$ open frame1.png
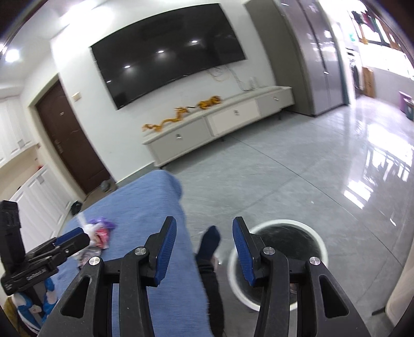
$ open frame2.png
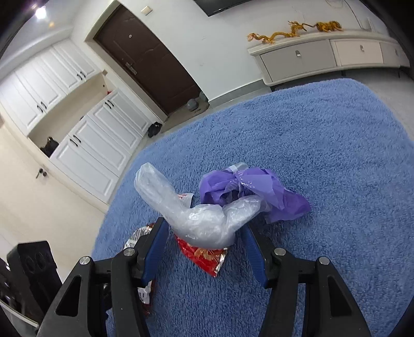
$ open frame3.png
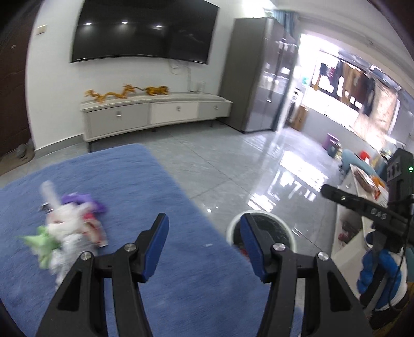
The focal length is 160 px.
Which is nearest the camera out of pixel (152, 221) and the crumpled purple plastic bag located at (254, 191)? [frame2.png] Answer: The crumpled purple plastic bag located at (254, 191) is closer to the camera.
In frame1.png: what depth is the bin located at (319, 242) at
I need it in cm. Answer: About 29.1 cm.
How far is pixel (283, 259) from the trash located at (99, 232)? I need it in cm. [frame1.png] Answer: Approximately 43.1 cm.
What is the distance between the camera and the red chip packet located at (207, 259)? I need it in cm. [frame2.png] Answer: Looks like 13.5 cm.
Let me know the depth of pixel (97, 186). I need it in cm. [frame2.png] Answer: Looks like 140.5 cm.
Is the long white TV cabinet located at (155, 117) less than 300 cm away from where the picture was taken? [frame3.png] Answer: yes
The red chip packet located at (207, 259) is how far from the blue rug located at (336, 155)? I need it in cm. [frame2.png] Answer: Around 16.0 cm.
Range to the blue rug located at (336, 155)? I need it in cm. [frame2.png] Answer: Somewhere near 11.3 cm.
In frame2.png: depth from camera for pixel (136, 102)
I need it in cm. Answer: About 195.9 cm from the camera.
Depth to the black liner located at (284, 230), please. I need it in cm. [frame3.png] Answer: Maybe 48.5 cm.
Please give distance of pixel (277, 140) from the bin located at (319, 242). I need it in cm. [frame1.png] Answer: Roughly 123.4 cm.
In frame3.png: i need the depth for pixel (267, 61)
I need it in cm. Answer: 150.3 cm or so.
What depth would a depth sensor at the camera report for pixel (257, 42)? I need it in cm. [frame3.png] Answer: Close to 138.6 cm.
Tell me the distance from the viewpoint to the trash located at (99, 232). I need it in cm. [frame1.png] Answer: About 34.1 cm from the camera.
